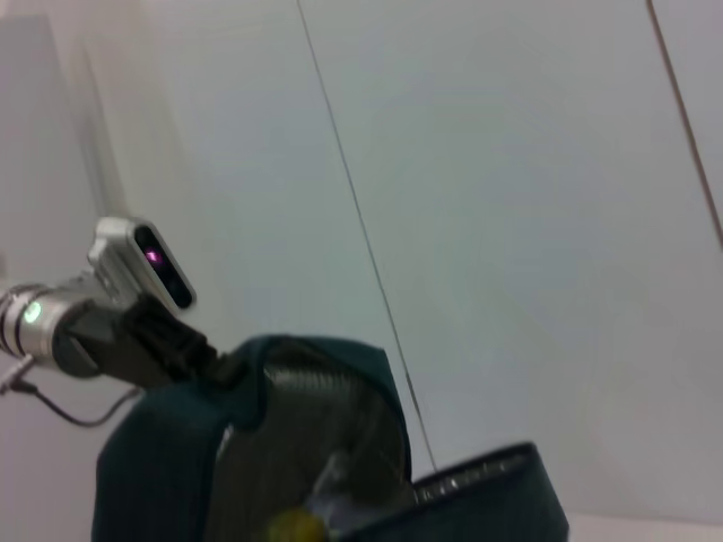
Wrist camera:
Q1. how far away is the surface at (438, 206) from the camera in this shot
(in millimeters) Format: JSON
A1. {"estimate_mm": 657}

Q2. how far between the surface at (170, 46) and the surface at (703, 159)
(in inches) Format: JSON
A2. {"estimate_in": 30.6}

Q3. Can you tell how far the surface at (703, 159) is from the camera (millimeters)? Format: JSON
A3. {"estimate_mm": 472}

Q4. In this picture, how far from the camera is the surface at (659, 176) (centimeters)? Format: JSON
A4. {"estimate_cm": 49.7}

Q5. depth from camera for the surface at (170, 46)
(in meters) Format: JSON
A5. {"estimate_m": 0.996}

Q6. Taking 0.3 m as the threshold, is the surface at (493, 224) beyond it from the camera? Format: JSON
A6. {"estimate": true}

